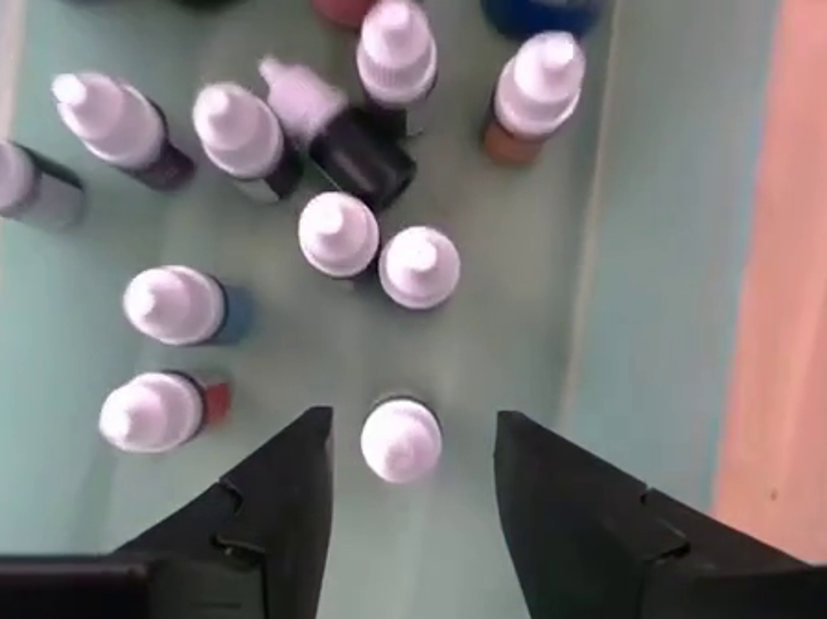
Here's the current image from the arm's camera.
[request] Which of the small whitish food coloring bottle at (396, 45) or the white-capped bottle at (422, 258) sits with a smaller gap to the image's lower border?
[reply] The white-capped bottle.
[request] In a top-to-bottom list of what's in the photo, would the small whitish food coloring bottle at (396, 45) be placed after the white-capped bottle at (422, 258)?
[reply] No.
